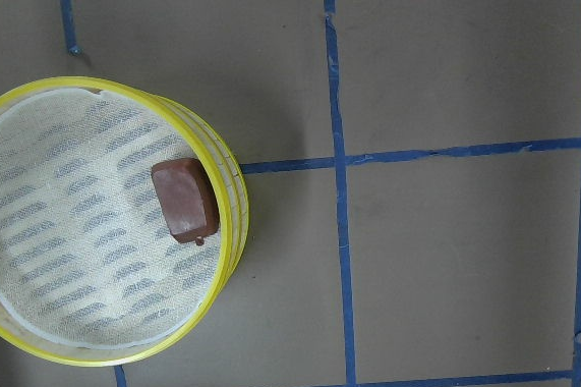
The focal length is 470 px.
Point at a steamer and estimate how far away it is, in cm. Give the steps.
Position in the image: (231, 219)
Endpoints: (110, 80), (110, 365)
Apparent size = 365 - 80 = 285 px
Real size ≈ 21.5 cm
Distance from the camera = focal length · real size / apparent size = 470 · 21.5 / 285 = 35.5 cm
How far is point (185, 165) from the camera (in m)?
0.359
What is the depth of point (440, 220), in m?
0.463
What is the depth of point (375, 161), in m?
0.454
